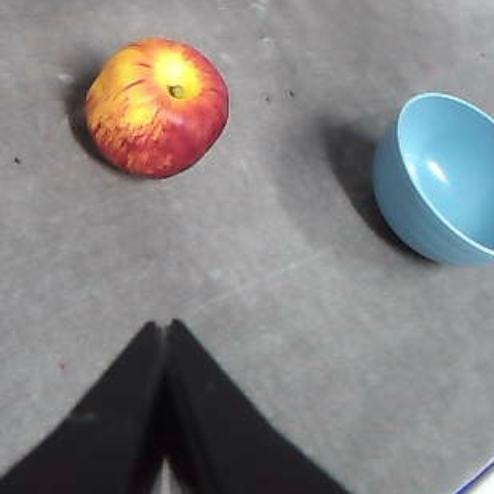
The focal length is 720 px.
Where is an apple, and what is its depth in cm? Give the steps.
Pixel: (159, 96)
Opposite edges: (117, 167), (195, 50)
Span in the image = sqrt((195 - 117)^2 + (167 - 50)^2) = 141 px
Actual span ≈ 7.7 cm
Distance from the camera = focal length * actual span / span in the image = 720 * 7.7 / 141 = 39.3 cm
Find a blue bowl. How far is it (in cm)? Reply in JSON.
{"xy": [461, 195], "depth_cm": 51.7}
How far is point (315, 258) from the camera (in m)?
0.445
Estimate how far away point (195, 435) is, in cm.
8.2
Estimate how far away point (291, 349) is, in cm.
40.1
